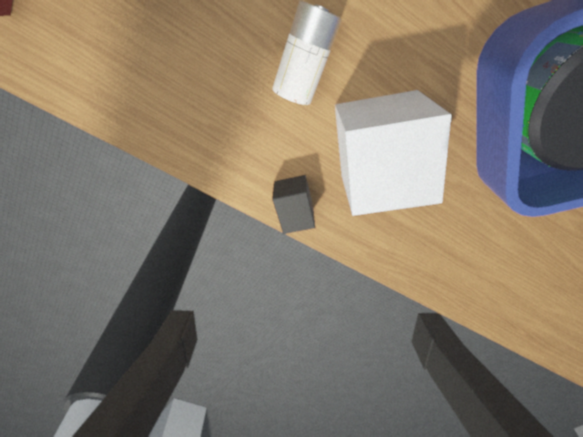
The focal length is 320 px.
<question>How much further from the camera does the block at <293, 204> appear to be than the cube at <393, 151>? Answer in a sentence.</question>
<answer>Relative to the camera, the block at <293, 204> is deeper than the cube at <393, 151> by 0.052 m.</answer>
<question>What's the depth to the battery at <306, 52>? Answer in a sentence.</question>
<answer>The battery at <306, 52> lies at roughly 0.182 m from the camera.</answer>
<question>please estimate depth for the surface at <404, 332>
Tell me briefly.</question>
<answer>The depth of the surface at <404, 332> is 1.612 m.</answer>
